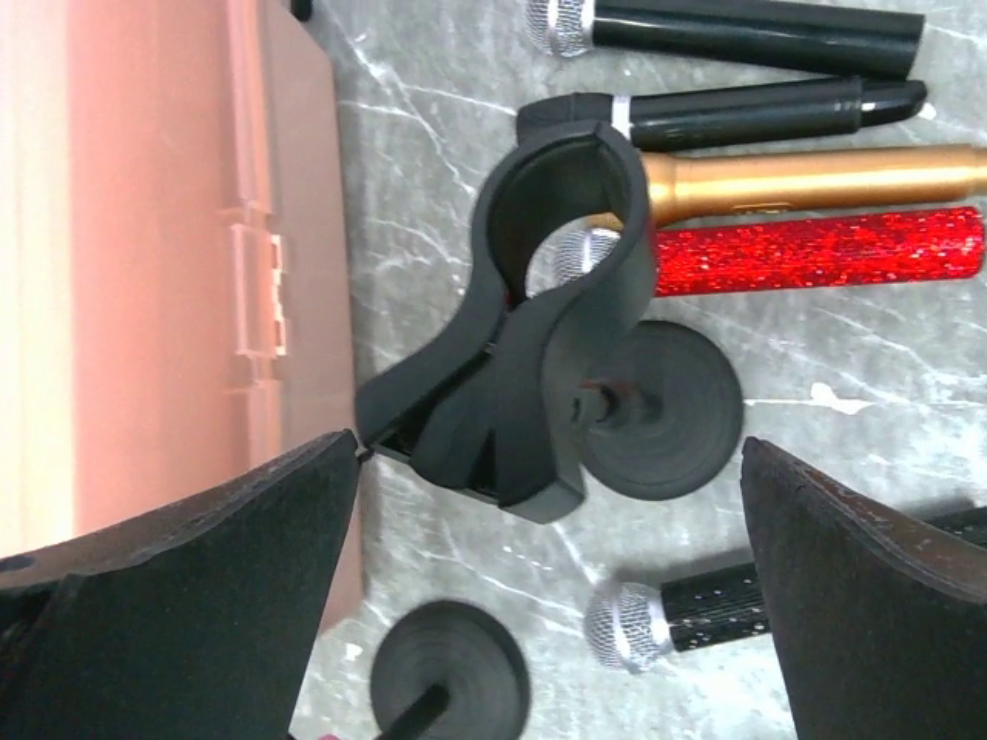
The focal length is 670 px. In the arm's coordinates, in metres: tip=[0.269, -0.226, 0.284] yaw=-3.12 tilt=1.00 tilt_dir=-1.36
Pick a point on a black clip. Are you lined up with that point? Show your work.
Black clip: pixel (469, 409)
Going straight down, the gripper lands at: (547, 452)
Offset right in the image: about -0.018 m
Offset up in the image: about 0.009 m
Image right, in the arm's axes = (cos(yaw), sin(yaw)) = (cos(-3.12), sin(-3.12)) = (-1.000, -0.022)
Image up, in the arm's axes = (-sin(yaw), cos(yaw)) = (0.022, -1.000)
Move = offset right * image right + offset up * image up = -0.018 * (-1.000, -0.022) + 0.009 * (0.022, -1.000) = (0.018, -0.009) m
Target = tip + move = (0.269, -0.226) + (0.018, -0.009) = (0.287, -0.235) m
Length of the move = sqrt(0.018^2 + (-0.009)^2) = 0.02012 m
Lined up (within 0.02 m)? 0.02012 >= 0.02, so no
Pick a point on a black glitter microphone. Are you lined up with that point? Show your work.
Black glitter microphone: pixel (688, 615)
Going straight down, the gripper lands at: (547, 452)
Offset right in the image: about 0.005 m
Offset up in the image: about -0.097 m
Image right, in the arm's axes = (cos(yaw), sin(yaw)) = (cos(-3.12), sin(-3.12)) = (-1.000, -0.022)
Image up, in the arm's axes = (-sin(yaw), cos(yaw)) = (0.022, -1.000)
Move = offset right * image right + offset up * image up = 0.005 * (-1.000, -0.022) + (-0.097) * (0.022, -1.000) = (-0.007, 0.097) m
Target = tip + move = (0.269, -0.226) + (-0.007, 0.097) = (0.262, -0.129) m
Length of the move = sqrt((-0.007)^2 + 0.097^2) = 0.097 m
Lined up (within 0.02 m)? 0.097 >= 0.02, so no
